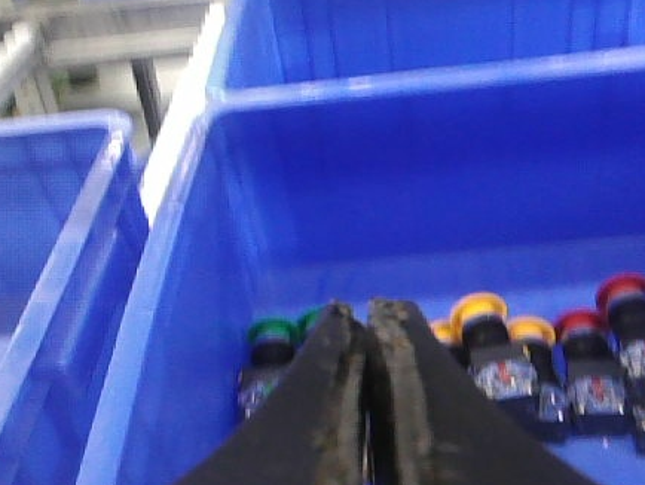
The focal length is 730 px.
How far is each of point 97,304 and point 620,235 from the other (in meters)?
0.39

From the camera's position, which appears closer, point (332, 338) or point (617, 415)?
point (332, 338)

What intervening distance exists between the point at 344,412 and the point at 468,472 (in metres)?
0.02

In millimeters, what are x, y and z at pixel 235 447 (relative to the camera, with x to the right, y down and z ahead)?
(-9, 20, 75)

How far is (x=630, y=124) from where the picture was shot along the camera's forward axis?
500 millimetres

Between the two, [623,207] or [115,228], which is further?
[623,207]

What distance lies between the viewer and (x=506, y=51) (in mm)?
760

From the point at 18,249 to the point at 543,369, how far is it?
0.39 m

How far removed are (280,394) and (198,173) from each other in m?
0.37

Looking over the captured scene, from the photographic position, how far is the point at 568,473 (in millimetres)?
68

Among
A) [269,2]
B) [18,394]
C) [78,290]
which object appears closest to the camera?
[18,394]

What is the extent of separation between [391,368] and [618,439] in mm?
409

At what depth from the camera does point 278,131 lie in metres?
0.50

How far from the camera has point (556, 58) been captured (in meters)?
0.76

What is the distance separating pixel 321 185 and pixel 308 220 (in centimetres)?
3.5

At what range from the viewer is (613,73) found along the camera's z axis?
18.69 inches

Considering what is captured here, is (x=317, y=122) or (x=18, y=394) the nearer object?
(x=18, y=394)

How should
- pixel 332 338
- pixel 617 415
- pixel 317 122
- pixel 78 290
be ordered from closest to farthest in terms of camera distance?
1. pixel 332 338
2. pixel 78 290
3. pixel 617 415
4. pixel 317 122

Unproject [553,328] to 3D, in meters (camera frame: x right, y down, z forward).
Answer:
(0.155, 0.057, 0.490)

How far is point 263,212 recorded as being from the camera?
55.0 centimetres

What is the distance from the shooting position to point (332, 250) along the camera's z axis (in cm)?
57.6

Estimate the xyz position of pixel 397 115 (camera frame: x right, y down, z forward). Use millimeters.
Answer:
(51, -87, 495)

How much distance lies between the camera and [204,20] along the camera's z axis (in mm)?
1116
